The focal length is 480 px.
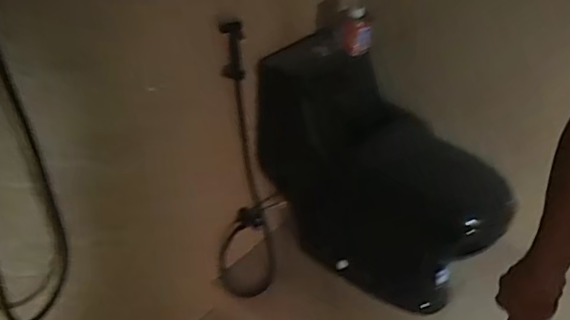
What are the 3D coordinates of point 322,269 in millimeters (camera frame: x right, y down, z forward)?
(112, 329, 1431)

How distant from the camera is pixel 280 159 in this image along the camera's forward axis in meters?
1.467

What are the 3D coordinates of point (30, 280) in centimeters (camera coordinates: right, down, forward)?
(-50.8, 24.1, 95.3)

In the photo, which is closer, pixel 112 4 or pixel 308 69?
pixel 112 4

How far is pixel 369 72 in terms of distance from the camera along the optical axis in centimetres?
140.4

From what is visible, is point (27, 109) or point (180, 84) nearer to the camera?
point (27, 109)

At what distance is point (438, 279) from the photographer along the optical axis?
1332 mm

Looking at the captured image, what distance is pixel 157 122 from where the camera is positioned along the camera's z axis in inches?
46.70

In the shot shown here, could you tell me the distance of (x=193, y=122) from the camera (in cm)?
123.8

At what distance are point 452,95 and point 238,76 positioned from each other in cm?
83.4

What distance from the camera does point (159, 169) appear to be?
1.329 m

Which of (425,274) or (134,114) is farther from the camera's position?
(425,274)

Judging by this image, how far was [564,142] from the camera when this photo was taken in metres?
0.472

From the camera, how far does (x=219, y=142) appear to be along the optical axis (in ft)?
4.330

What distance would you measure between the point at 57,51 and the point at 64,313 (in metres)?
0.603

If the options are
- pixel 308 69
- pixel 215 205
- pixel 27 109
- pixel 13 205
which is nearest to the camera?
pixel 27 109

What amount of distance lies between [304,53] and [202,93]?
11.29 inches

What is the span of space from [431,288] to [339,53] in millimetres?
697

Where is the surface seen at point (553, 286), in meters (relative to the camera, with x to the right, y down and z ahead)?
(0.312, 0.147, 0.554)

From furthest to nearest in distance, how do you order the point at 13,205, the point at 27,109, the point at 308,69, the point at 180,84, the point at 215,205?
the point at 215,205 → the point at 308,69 → the point at 180,84 → the point at 13,205 → the point at 27,109

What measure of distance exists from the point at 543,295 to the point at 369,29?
2.953 feet

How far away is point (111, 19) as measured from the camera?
1031 mm

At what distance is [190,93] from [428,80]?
82.5 centimetres
